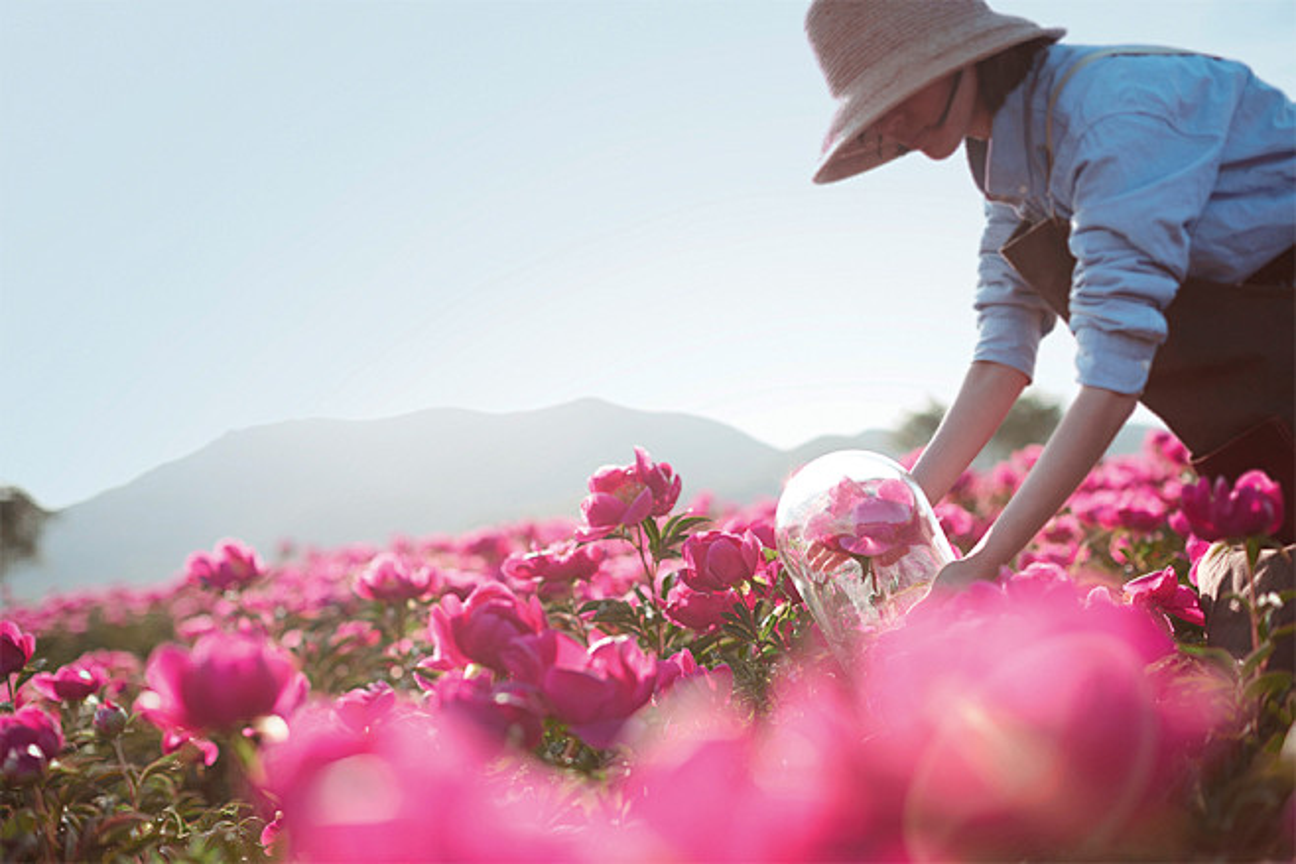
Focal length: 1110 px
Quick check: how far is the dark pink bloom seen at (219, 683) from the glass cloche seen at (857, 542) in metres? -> 0.75
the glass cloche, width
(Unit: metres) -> 0.19
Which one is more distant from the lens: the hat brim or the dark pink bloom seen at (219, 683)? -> hat brim
